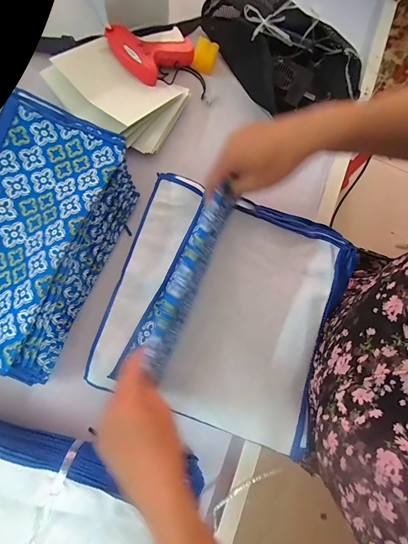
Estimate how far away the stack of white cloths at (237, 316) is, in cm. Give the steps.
Opposite edges: (88, 359), (309, 440)
Physical span across the line of sight ≈ 32.3 cm
Span in the image = sqrt((309 - 88)^2 + (440 - 359)^2) = 235 px
Focal length ≈ 290 px
Distance from the camera = focal length * physical span / span in the image = 290 * 32.3 / 235 = 39.9 cm
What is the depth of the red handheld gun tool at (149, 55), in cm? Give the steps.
Opposite edges: (104, 34), (194, 54)
Physical span across the line of sight ≈ 14.4 cm
Span in the image = sqrt((194 - 104)^2 + (54 - 34)^2) = 92 px
Distance from the camera = focal length * physical span / span in the image = 290 * 14.4 / 92 = 45.4 cm
